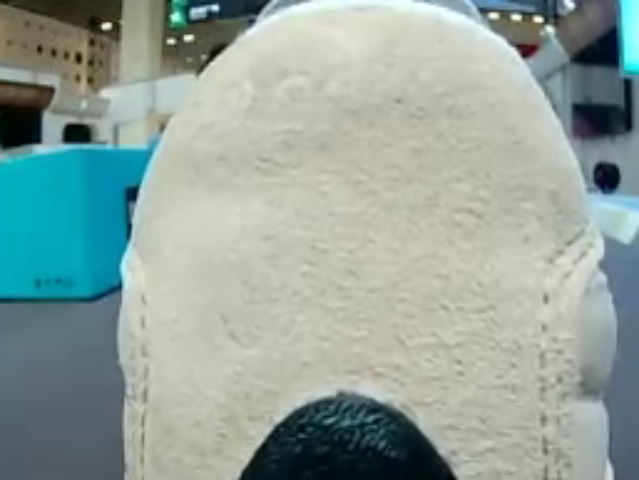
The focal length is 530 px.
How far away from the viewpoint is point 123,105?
7046 mm

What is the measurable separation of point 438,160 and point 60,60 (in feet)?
28.186

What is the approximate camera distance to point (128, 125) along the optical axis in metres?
7.039

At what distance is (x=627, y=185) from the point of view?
4795mm

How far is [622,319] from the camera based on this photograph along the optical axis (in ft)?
1.129

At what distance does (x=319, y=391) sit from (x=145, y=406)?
2.6 cm

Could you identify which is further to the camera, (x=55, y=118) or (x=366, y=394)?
(x=55, y=118)

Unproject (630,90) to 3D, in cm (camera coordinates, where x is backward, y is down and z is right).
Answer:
(-458.4, -166.2, 309.1)

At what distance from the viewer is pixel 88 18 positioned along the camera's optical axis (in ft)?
23.104

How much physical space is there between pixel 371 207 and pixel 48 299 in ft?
1.596

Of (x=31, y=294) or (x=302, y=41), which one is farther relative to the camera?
(x=31, y=294)

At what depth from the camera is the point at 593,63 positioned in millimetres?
5187

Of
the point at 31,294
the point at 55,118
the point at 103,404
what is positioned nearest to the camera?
the point at 103,404

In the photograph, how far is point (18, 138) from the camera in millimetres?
6199

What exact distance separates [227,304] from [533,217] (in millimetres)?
41

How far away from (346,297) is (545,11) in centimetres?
665.3

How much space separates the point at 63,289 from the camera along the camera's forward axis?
0.456m

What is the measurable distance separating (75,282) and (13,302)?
0.084 metres

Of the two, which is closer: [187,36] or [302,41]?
[302,41]

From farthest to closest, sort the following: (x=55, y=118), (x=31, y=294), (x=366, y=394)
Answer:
1. (x=55, y=118)
2. (x=31, y=294)
3. (x=366, y=394)

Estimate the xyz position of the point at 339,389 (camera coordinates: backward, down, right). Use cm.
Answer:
(-6.1, 1.8, 0.2)

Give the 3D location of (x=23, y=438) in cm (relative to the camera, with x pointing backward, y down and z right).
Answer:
(-19.7, 8.2, -13.6)

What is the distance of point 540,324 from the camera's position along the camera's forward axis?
61mm
